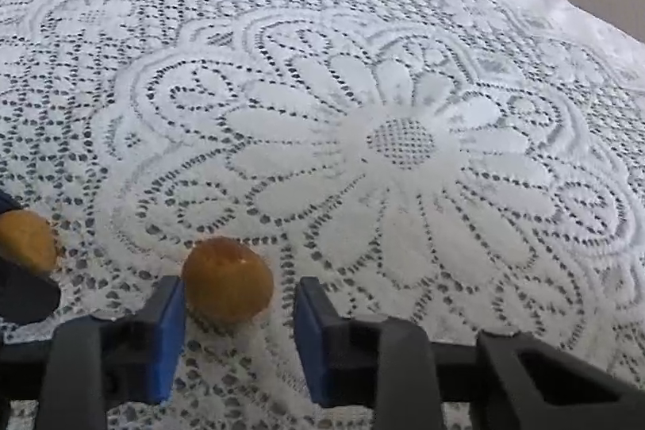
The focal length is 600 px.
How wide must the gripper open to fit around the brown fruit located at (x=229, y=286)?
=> It measures about 2.9 cm.
